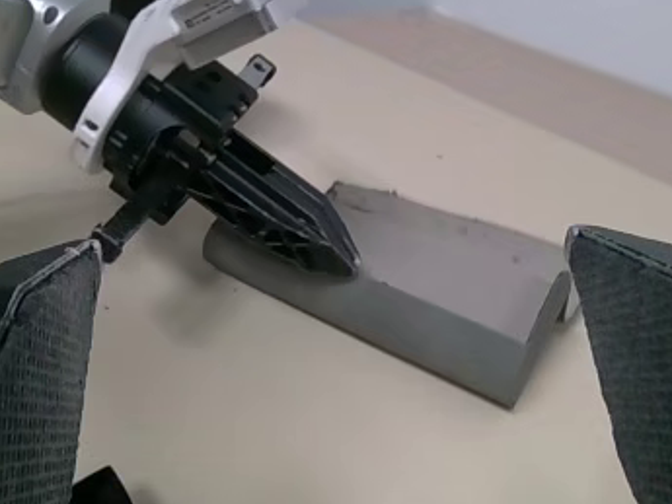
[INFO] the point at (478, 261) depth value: 0.334 m.
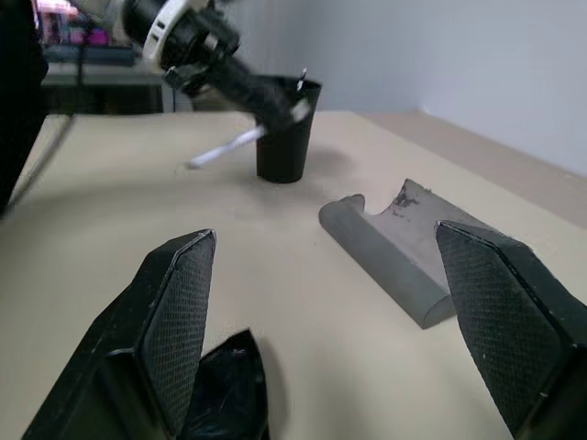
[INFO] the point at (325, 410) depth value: 0.202 m.
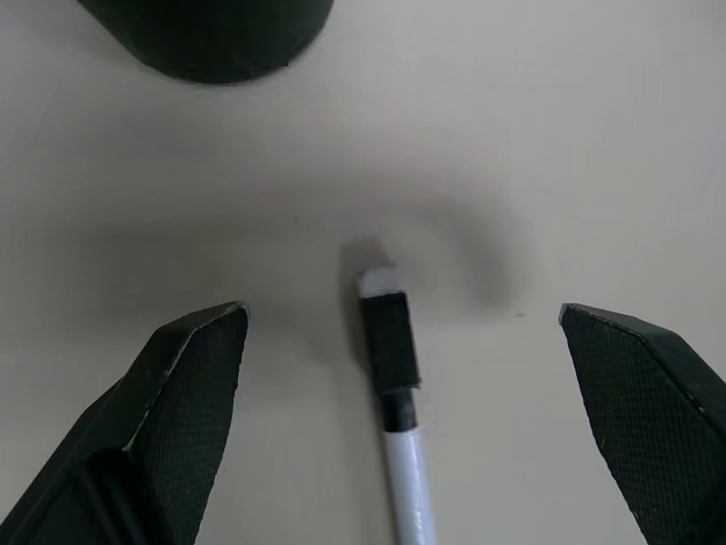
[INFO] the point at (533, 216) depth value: 0.119 m.
